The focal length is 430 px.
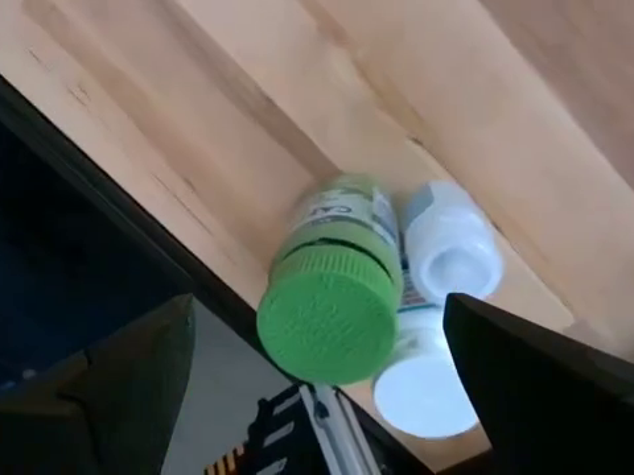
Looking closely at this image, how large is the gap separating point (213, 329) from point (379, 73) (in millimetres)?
179

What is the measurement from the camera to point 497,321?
88mm

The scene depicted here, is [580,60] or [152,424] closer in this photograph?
[152,424]

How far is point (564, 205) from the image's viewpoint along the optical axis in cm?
20.5

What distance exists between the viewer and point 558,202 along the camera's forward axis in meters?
0.205

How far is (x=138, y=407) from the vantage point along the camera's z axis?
0.072 meters

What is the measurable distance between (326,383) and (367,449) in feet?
0.476

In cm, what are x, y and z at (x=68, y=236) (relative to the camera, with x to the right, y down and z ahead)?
(-16.4, 0.0, 27.0)

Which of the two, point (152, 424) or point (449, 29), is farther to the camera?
point (449, 29)

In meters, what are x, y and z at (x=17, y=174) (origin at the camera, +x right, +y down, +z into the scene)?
(-0.179, -0.038, 0.242)

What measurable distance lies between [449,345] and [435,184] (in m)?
0.117

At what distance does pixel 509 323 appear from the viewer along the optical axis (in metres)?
0.088

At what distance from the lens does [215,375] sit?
0.292m

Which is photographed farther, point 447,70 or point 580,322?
point 580,322

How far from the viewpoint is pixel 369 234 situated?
154 mm

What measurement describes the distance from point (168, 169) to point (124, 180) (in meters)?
0.028

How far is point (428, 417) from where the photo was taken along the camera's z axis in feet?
0.530

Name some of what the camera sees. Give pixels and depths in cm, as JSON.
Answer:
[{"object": "green-capped plastic pill bottle", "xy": [333, 293], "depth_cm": 12.7}]
